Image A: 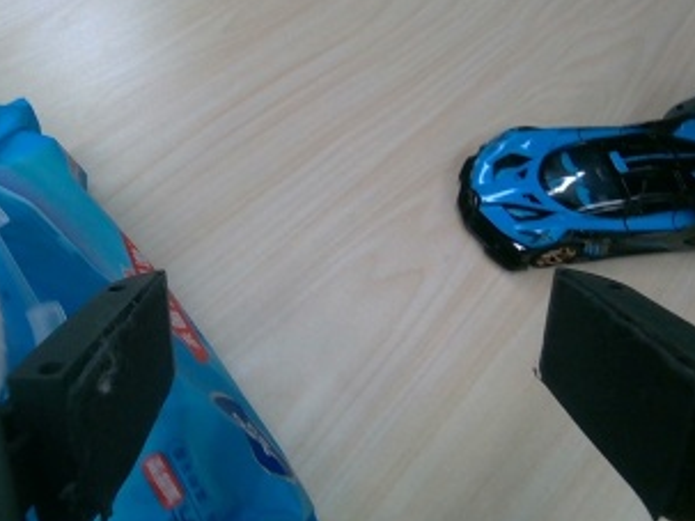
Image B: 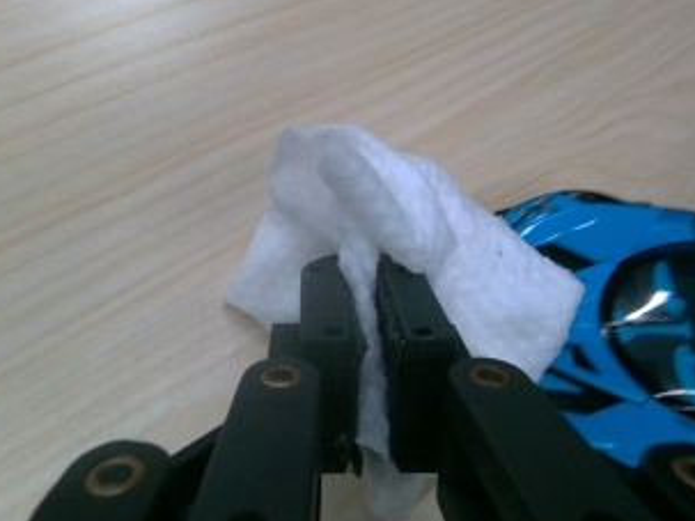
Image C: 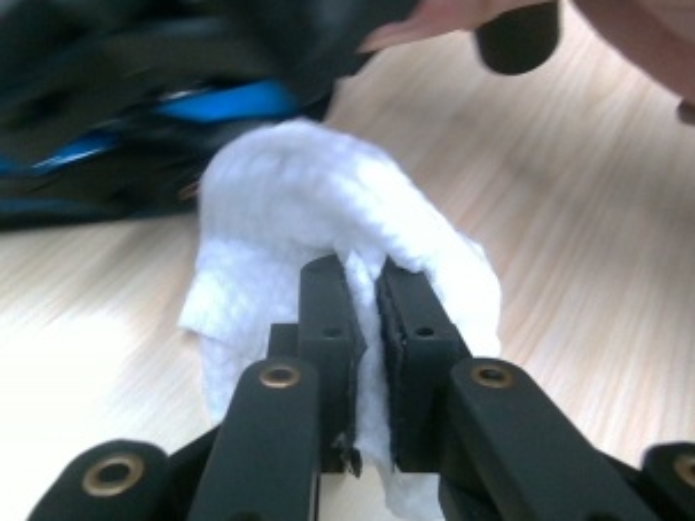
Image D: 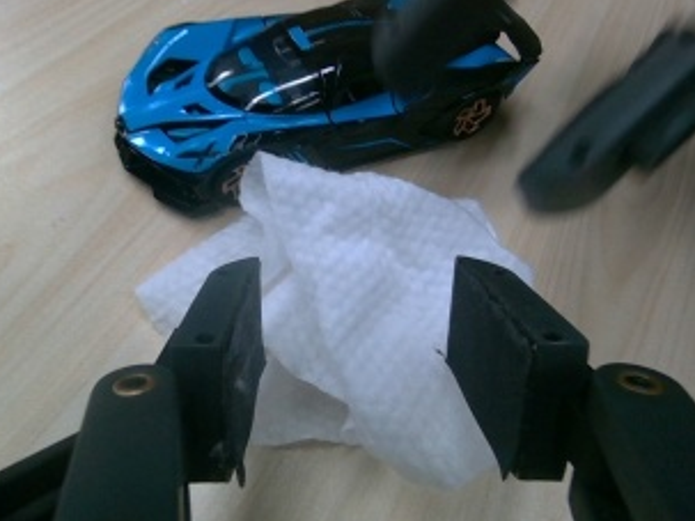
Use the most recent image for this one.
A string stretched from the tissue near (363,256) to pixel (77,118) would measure 13.0 centimetres.
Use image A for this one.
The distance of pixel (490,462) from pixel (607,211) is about 12.3 centimetres.
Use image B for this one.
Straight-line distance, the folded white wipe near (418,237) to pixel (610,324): 5.4 centimetres.
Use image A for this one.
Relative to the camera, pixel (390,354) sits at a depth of 21.1 centimetres.
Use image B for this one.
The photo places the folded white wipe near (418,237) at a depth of 8.9 centimetres.
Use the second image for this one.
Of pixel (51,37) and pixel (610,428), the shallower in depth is pixel (610,428).
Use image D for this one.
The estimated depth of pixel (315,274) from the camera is 10.3 centimetres.
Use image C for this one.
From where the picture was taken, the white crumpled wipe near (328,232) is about 8.1 centimetres away.
